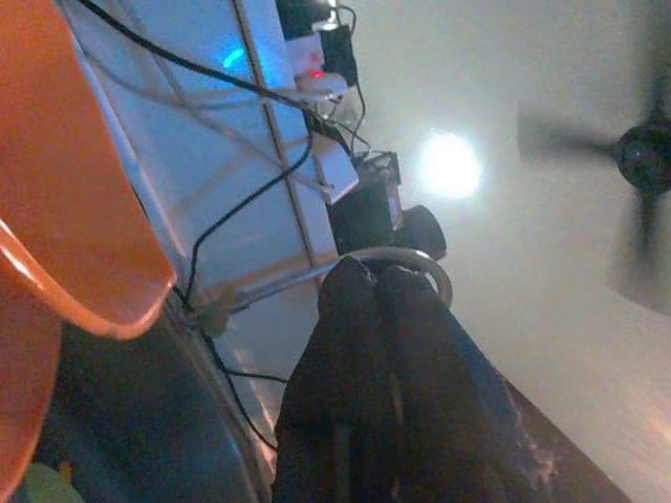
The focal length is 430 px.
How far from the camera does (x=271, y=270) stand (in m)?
0.596

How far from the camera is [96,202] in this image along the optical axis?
211 millimetres

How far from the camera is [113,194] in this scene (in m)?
0.219

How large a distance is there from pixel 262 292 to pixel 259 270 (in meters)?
0.045

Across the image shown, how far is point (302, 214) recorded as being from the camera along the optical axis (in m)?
0.561

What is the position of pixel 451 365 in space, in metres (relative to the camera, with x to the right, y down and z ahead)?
(0.017, 0.017, 0.063)

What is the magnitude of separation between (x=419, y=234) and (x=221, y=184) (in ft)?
1.407

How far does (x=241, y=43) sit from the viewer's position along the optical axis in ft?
1.448

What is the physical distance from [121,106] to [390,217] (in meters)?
0.448

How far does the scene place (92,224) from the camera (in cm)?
20.6

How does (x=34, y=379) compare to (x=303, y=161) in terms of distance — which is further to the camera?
(x=303, y=161)

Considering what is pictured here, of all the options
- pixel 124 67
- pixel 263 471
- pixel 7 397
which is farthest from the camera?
pixel 263 471

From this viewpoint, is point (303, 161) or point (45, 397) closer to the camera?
point (45, 397)

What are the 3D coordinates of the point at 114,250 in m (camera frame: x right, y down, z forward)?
(-0.109, -0.001, 0.205)

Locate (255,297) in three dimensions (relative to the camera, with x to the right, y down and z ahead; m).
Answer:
(-0.108, 0.058, 0.553)

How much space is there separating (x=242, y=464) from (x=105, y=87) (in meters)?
0.506

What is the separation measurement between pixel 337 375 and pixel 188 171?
479 mm

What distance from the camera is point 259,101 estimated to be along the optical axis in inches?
18.56

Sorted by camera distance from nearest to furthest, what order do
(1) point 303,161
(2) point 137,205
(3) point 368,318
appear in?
(3) point 368,318 < (2) point 137,205 < (1) point 303,161

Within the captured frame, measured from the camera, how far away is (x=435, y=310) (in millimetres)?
73

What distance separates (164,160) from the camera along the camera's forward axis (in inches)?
18.83

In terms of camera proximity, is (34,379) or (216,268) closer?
(34,379)

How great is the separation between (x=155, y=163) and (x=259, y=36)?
18.2 centimetres
